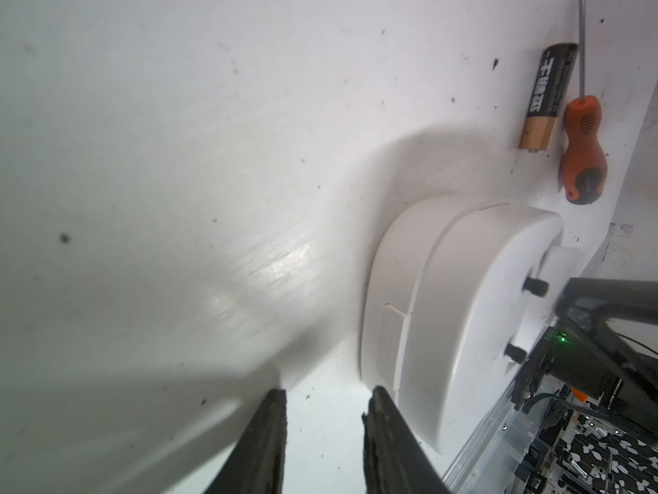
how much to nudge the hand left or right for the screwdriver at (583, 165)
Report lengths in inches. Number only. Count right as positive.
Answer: 7.4
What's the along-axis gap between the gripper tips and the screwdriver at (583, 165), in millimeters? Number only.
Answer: 143
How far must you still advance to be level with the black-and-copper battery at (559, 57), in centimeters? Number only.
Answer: 10.2
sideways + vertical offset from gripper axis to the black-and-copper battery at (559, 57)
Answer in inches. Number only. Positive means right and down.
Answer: 4.6, -4.1
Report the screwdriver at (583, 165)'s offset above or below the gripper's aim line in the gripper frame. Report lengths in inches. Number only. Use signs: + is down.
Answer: -1.7
